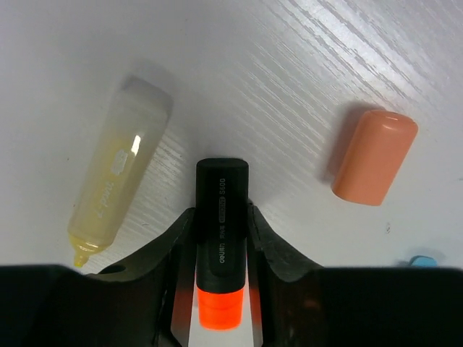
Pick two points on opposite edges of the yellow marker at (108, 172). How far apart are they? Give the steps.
Actual span ≈ 2.5 cm
Edge pixels: (90, 165), (138, 184)
Span in the image = √((138 - 90)² + (184 - 165)²) = 52 px
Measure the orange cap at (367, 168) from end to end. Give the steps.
Actual span ≈ 4.1 cm
Edge pixels: (352, 202), (394, 113)
Span in the image = √((394 - 352)² + (202 - 113)²) = 98 px
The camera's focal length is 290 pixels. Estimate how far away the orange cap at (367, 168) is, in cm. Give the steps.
Depth = focal length × actual span / span in the image = 290 × 4.1 / 98 = 12.1 cm
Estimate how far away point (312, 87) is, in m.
0.121
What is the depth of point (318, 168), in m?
0.139
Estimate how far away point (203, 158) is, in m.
0.136
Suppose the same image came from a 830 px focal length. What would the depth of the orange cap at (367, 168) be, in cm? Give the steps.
Depth = focal length × actual span / span in the image = 830 × 4.1 / 98 = 34.7 cm
